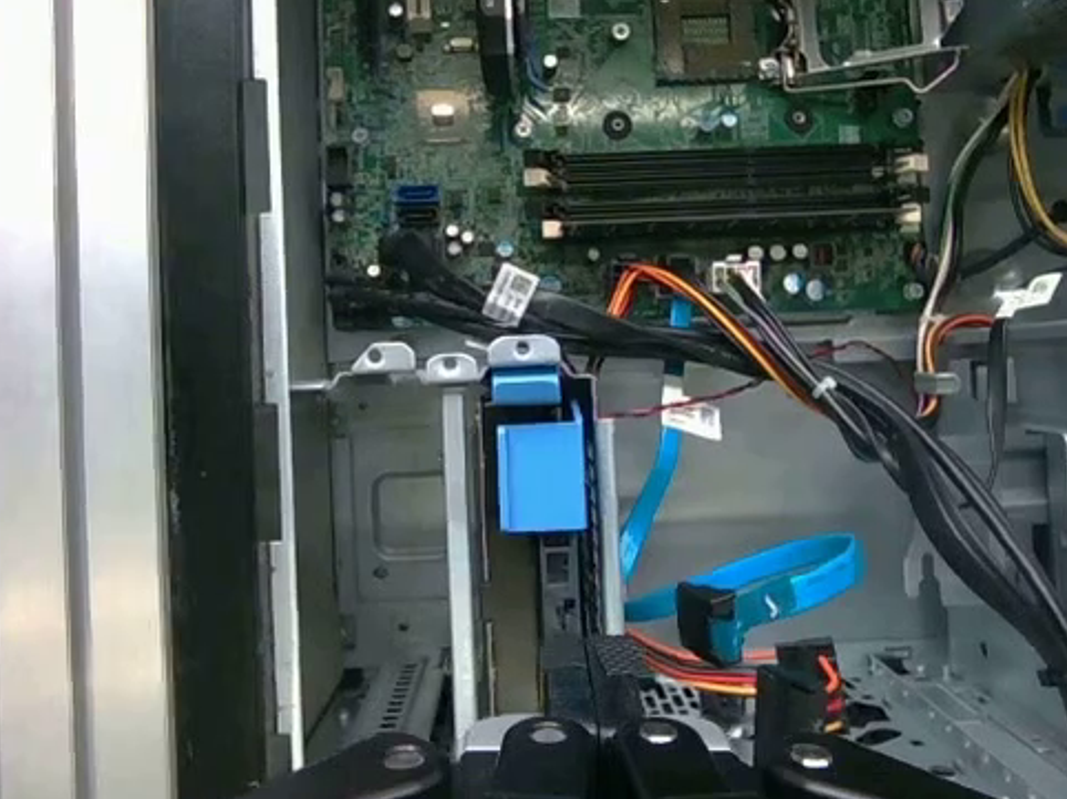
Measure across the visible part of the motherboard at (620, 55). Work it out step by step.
True size: about 22.7 cm
Opposite edges: (324, 55), (895, 55)
Apparent size = 895 - 324 = 571 px
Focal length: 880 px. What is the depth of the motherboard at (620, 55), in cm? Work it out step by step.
Depth = focal length * true size / apparent size = 880 * 22.7 / 571 = 35.0 cm
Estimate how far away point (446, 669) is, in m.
0.334
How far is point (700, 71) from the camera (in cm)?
35.9
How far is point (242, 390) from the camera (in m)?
0.198
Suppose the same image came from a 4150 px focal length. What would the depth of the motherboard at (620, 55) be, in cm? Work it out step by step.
Depth = focal length * true size / apparent size = 4150 * 22.7 / 571 = 165.0 cm
